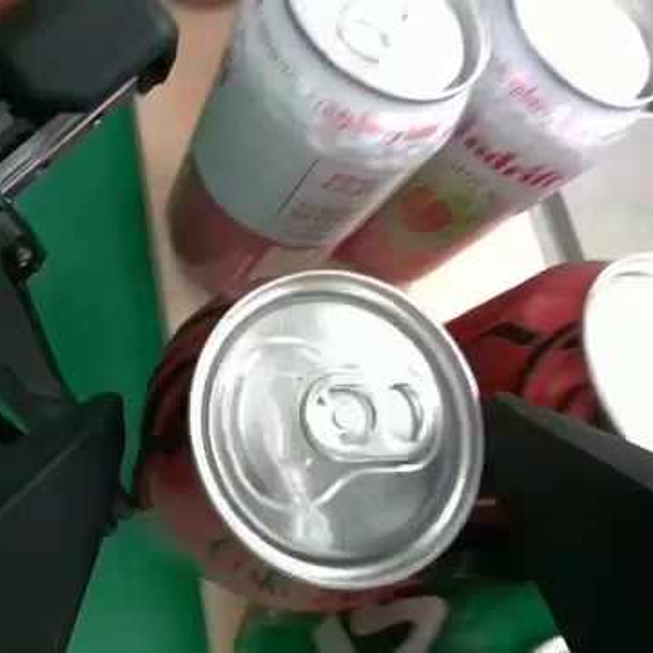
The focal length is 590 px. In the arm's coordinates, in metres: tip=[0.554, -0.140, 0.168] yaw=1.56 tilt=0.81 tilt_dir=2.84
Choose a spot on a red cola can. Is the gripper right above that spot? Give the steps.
Red cola can: at (316, 452)
Where the gripper would land: (315, 421)
Error right in the picture ≈ -0.008 m
Error up in the picture ≈ -0.010 m
Picture right, in the arm's axes = (cos(yaw), sin(yaw)) = (cos(1.56), sin(1.56)) = (0.011, 1.000)
Picture up, in the arm's axes = (-sin(yaw), cos(yaw)) = (-1.000, 0.011)
Move = error right · picture right + error up · picture up = -0.008 · (0.011, 1.000) + (-0.010) · (-1.000, 0.011) = (0.010, -0.008) m
Target = tip + move = (0.554, -0.140) + (0.010, -0.008) = (0.564, -0.148) m
Length of the move = √(0.010² + (-0.008)²) = 0.013 m
Lined up (within 0.02 m)? 0.013 < 0.02, so yes
